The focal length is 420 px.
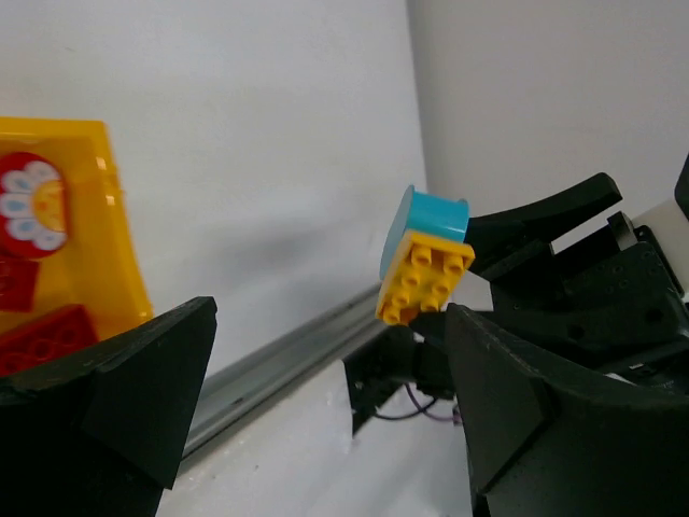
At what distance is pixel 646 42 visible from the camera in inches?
24.08

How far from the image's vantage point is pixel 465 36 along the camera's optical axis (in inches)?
29.59

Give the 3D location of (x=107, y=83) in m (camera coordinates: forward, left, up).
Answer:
(0.320, 0.182, 0.137)

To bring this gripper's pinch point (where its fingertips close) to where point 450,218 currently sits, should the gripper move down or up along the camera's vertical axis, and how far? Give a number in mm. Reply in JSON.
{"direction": "up", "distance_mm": 40}

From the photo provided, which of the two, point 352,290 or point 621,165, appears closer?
point 352,290

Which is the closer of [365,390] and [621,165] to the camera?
[365,390]

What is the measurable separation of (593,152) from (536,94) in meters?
0.136

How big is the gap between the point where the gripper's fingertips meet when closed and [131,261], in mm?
165

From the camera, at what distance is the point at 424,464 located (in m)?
0.780

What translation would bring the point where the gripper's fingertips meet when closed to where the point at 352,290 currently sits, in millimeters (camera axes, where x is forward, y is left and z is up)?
(442, -17, -22)

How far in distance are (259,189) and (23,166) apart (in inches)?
8.92

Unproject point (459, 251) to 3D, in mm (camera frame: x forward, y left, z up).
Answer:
(217, -59, 6)

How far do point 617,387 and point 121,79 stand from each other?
0.378 m

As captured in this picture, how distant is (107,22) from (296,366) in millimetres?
384

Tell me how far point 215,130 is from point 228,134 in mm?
16

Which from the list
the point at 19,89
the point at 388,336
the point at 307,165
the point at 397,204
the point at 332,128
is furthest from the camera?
the point at 397,204

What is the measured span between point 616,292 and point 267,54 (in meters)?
0.411

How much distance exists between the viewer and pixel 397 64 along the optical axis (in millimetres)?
721

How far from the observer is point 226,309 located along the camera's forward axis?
411 millimetres

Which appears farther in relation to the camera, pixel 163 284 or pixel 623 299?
pixel 163 284

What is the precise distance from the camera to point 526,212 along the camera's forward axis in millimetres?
270

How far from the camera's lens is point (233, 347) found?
0.417 meters

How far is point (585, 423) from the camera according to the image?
6.2cm

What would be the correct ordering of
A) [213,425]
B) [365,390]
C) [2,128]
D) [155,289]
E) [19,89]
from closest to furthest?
[2,128] < [19,89] < [155,289] < [213,425] < [365,390]

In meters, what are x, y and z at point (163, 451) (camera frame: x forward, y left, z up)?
(0.109, 0.047, -0.049)

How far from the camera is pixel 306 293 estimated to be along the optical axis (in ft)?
1.672

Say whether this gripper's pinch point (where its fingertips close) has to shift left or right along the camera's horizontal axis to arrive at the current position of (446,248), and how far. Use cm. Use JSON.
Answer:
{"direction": "right", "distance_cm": 5.8}
